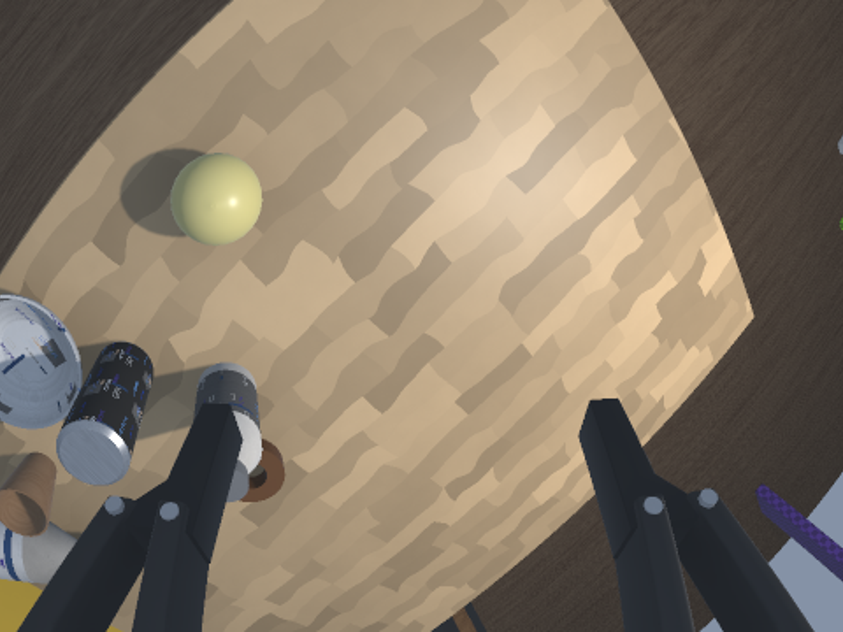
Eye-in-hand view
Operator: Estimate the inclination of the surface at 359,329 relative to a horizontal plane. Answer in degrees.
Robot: 0°
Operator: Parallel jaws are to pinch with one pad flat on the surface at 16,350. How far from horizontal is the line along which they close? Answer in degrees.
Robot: 90°
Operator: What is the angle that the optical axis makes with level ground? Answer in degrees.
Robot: 61°
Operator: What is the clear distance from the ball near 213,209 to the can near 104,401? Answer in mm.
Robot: 113 millimetres
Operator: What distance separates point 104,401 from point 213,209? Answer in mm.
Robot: 149 millimetres
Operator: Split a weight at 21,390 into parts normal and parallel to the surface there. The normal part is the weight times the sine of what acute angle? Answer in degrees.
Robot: 57°
